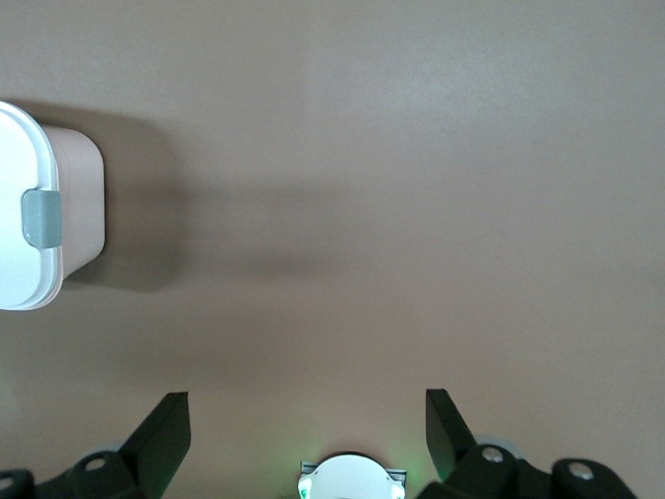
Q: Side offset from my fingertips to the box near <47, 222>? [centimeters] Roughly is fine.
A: Left by 30 centimeters.
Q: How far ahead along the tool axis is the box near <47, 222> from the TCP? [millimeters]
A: About 287 millimeters.
